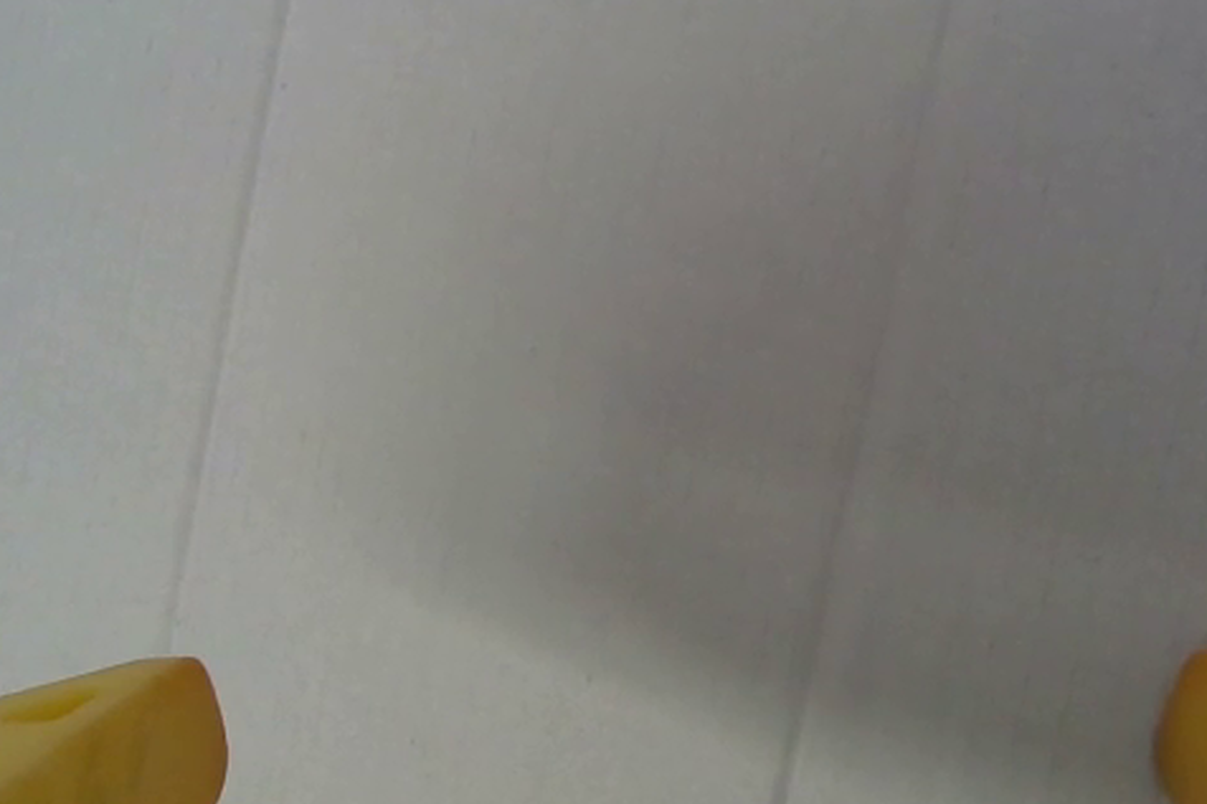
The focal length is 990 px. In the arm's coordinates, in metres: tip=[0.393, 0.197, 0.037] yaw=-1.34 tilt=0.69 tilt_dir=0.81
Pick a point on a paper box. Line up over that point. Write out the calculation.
Paper box: at (642, 356)
Spot straight below the gripper: (770, 666)
Error right in the picture ≈ -0.015 m
Error up in the picture ≈ 0.034 m
Picture right, in the arm's axes = (cos(yaw), sin(yaw)) = (cos(-1.34), sin(-1.34)) = (0.229, -0.973)
Picture up, in the arm's axes = (-sin(yaw), cos(yaw)) = (0.973, 0.229)
Move = error right × picture right + error up × picture up = -0.015 × (0.229, -0.973) + 0.034 × (0.973, 0.229) = (0.030, 0.022) m
Goal = tip + move = (0.393, 0.197) + (0.030, 0.022) = (0.423, 0.219) m
Distance to move = √(0.030² + 0.022²) = 0.037 m
Lined up already (within 0.02 m)? 0.037 ≥ 0.02, so no
